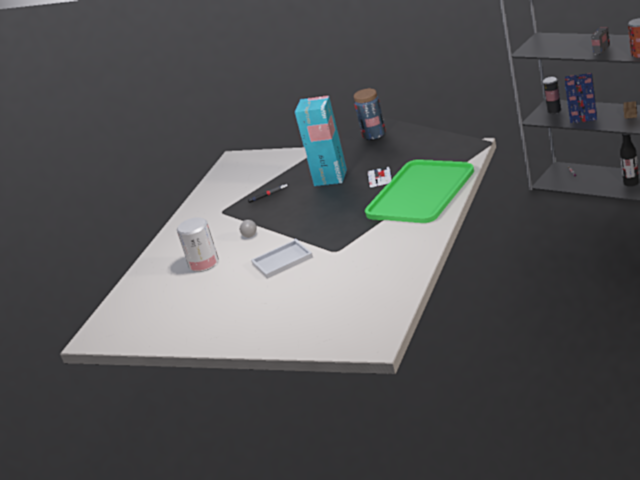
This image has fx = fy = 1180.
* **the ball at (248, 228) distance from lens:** 283 cm
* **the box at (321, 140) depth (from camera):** 294 cm
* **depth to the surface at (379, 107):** 313 cm
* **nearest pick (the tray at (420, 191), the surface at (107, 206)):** the tray at (420, 191)
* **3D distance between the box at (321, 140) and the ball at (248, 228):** 30 cm
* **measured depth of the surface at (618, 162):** 465 cm
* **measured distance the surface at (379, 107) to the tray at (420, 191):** 38 cm
